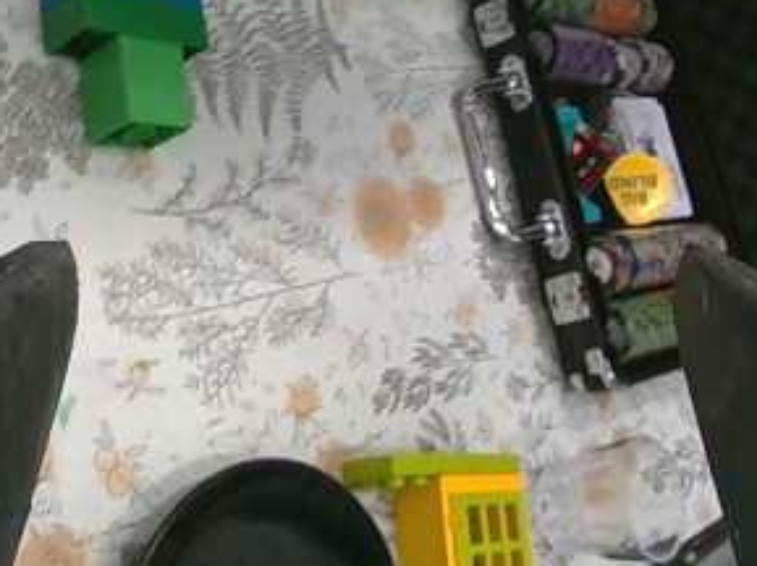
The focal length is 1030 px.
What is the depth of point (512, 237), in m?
0.62
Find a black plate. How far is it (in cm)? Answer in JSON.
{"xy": [268, 528], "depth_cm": 43.0}
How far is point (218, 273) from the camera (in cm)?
46.0
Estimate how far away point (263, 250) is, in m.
0.48
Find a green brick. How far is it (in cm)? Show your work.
Pixel: (134, 90)
Edge pixels: (137, 40), (137, 148)
Size in pixels = 148 - 40 = 108 px
Real size ≈ 4.5 cm
Depth = focal length × real size / size in pixels = 1030 × 4.5 / 108 = 42.9 cm
